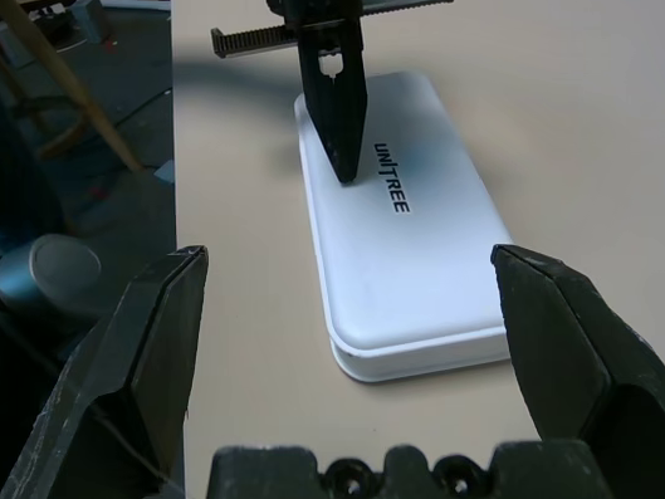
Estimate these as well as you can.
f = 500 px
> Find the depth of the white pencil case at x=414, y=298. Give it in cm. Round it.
around 21 cm
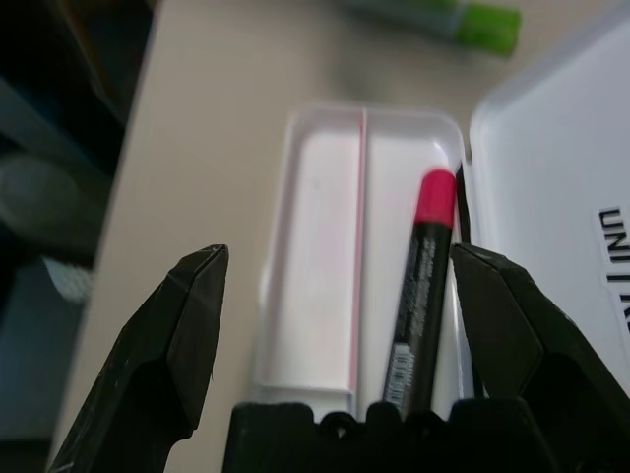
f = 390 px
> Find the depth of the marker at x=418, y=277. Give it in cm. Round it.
around 16 cm
